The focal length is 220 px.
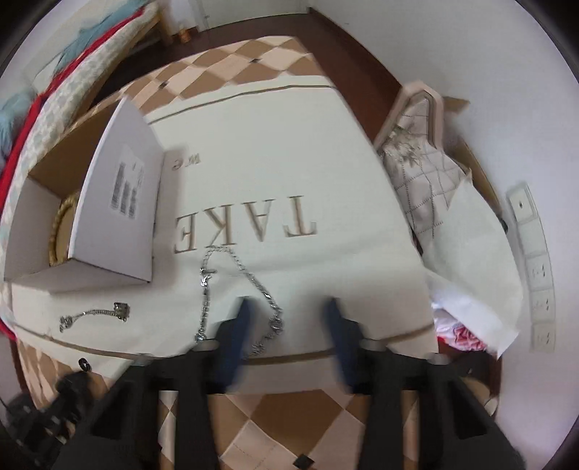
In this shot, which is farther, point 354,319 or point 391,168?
point 391,168

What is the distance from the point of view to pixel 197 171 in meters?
0.15

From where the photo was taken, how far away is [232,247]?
5.41 inches

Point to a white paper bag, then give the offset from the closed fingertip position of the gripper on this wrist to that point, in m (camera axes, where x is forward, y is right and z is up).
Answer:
(474, 260), offset (0.220, 0.394, 0.004)

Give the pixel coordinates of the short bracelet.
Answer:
(98, 313)

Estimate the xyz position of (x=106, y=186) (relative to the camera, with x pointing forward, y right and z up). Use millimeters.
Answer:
(91, -101, 33)

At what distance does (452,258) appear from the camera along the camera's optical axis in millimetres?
365

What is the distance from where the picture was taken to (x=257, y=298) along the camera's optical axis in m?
0.13

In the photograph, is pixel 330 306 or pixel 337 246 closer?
pixel 330 306

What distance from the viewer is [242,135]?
16.2 centimetres

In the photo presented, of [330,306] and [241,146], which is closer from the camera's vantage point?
[330,306]

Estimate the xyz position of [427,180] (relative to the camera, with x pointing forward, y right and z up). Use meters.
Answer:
(0.399, 0.301, 0.139)

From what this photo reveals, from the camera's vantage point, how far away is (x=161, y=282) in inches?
5.24

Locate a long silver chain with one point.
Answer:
[253,278]

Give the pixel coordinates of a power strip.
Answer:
[536,260]

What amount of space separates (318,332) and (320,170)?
107mm

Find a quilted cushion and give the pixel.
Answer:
[416,174]

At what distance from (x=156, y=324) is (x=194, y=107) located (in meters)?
0.20

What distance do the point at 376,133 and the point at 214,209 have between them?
764mm

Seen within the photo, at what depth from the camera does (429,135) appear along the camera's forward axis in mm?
439

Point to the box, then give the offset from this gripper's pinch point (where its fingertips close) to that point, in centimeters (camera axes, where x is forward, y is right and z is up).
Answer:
(119, 217), offset (-2.6, -9.9, 5.3)

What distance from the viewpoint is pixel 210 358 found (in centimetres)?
7.0

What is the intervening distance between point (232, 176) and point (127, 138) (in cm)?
8.3
